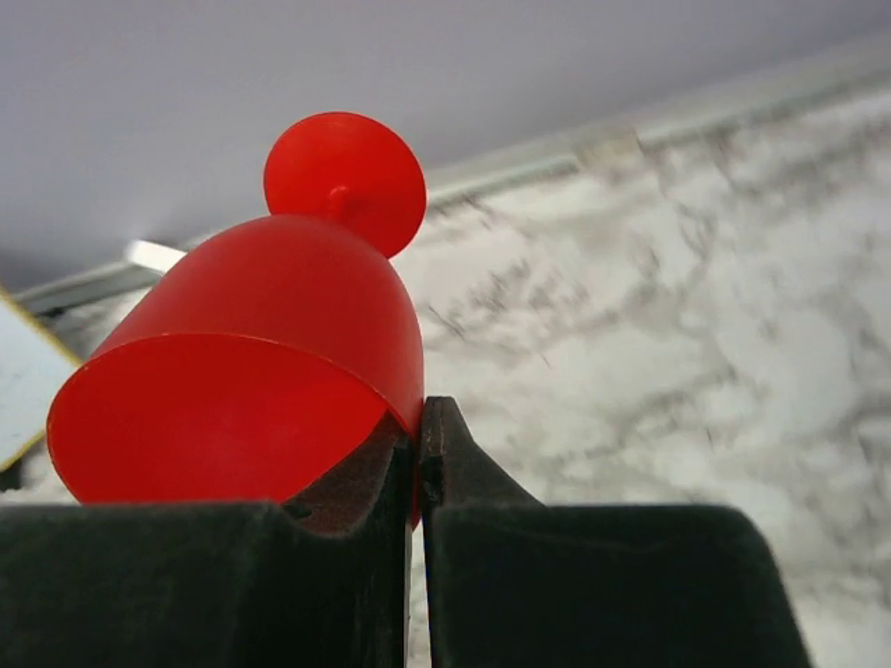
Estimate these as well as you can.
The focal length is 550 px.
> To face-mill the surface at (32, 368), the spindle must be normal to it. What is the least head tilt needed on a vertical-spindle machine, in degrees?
33°
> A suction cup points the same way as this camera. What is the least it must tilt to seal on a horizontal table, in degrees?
23°
